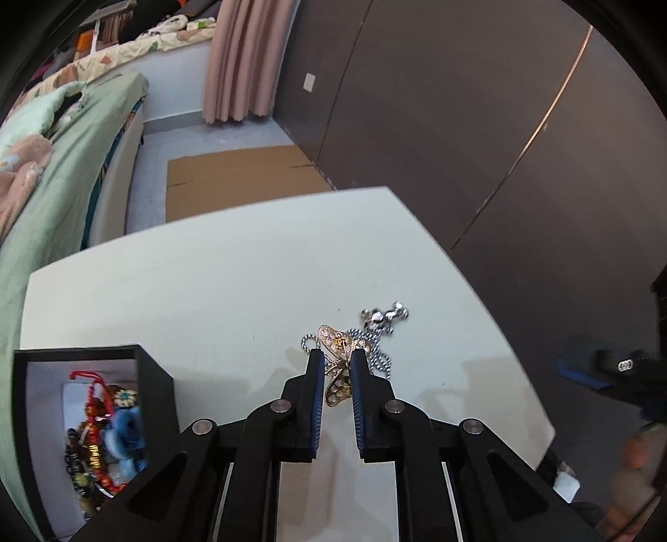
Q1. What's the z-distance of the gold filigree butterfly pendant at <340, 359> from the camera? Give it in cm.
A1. Somewhere near 13.5 centimetres.

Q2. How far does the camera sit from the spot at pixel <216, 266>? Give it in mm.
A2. It's about 187 millimetres away.

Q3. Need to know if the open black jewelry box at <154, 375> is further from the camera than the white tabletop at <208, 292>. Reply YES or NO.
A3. NO.

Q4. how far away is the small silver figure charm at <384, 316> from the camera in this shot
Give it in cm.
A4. Approximately 19.5 centimetres.

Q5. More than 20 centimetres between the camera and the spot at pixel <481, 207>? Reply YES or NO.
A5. YES.

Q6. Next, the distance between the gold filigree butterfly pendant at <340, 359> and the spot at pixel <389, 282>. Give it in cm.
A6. Best guess: 10.8 centimetres.

